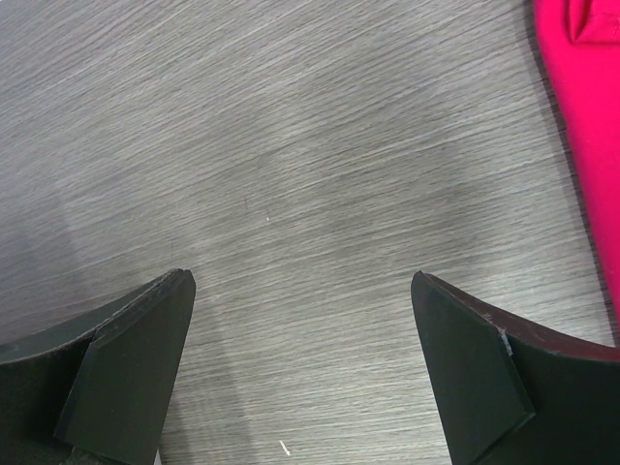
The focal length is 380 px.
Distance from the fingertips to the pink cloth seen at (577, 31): 0.164 m.
